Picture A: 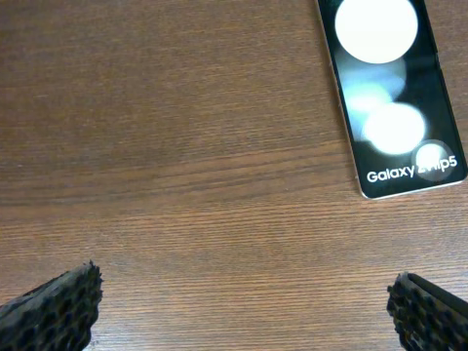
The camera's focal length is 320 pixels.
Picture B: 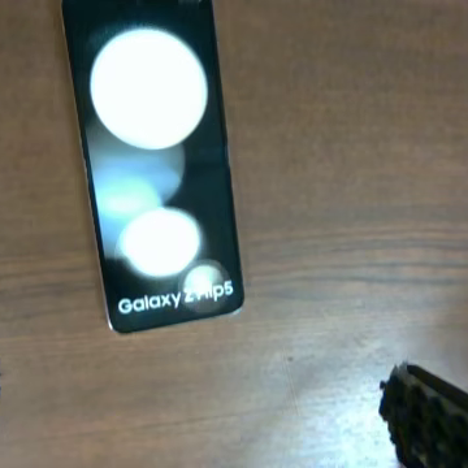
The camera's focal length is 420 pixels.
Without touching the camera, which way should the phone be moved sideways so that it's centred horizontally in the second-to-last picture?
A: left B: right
A
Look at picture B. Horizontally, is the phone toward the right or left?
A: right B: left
B
